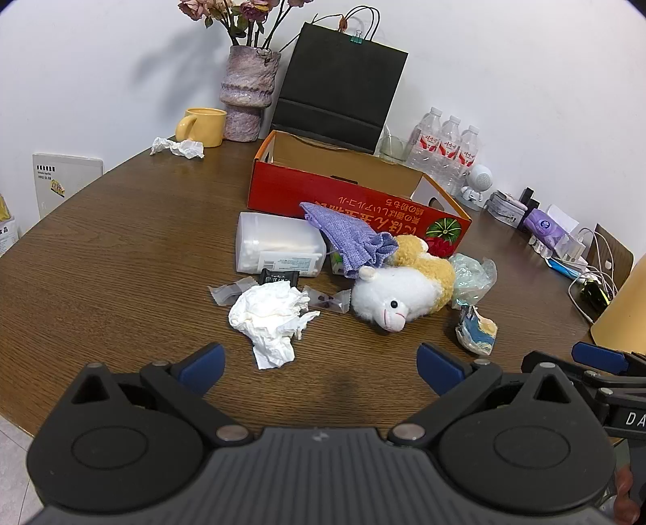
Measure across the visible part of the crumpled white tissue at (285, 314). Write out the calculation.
Physical size: about 5.9 cm
Endpoints: (249, 338), (310, 299)
Apparent size = sqrt((310 - 249)^2 + (338 - 299)^2) = 72 px
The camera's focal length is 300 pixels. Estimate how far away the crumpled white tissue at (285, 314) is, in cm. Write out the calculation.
Distance = focal length * physical size / apparent size = 300 * 5.9 / 72 = 24.6 cm
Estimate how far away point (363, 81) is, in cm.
59.3
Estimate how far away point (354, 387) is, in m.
0.22
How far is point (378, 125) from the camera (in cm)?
64.9
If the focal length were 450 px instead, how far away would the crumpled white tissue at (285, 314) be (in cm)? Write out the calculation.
Distance = focal length * physical size / apparent size = 450 * 5.9 / 72 = 36.9 cm
